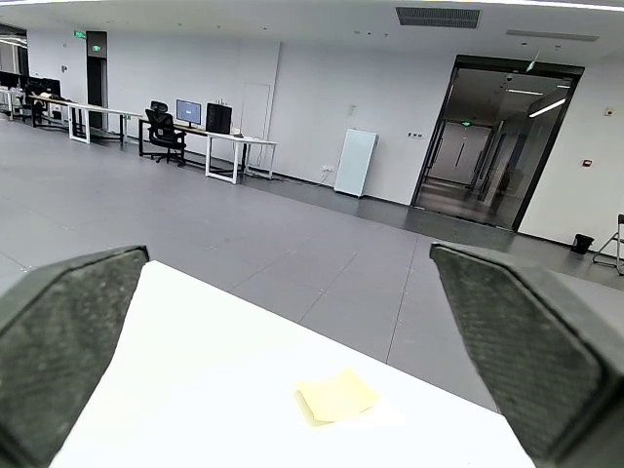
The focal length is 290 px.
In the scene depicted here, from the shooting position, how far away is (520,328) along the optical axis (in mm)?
61

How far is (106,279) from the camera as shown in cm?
7.5

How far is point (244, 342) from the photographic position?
402 mm

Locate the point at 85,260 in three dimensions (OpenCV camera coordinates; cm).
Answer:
(-5.2, 0.4, 7.0)

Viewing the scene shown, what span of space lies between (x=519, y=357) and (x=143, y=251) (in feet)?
0.333

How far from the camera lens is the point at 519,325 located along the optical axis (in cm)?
6.1

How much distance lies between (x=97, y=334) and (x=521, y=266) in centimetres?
10.1

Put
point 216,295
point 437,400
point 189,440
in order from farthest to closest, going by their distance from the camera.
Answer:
point 216,295 → point 437,400 → point 189,440

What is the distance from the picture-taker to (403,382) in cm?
38.1

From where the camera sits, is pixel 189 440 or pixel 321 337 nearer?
pixel 189 440

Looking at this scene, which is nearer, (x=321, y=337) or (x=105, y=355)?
(x=105, y=355)

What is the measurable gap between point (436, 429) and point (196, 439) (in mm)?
248

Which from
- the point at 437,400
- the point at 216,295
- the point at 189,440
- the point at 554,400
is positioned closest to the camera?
the point at 554,400

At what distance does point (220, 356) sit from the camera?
1.213 ft

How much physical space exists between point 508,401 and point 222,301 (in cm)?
46.5

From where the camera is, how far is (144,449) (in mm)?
250

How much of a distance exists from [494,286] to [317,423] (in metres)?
0.295

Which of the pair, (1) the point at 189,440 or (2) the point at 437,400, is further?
(2) the point at 437,400

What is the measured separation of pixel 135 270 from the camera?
8.7 centimetres

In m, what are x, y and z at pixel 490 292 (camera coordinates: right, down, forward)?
(0.043, 0.011, 0.069)

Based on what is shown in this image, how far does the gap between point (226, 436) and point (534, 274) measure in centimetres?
30.0

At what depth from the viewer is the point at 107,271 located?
2.97 inches

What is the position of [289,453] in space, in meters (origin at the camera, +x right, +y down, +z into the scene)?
(-0.017, 0.191, 0.270)
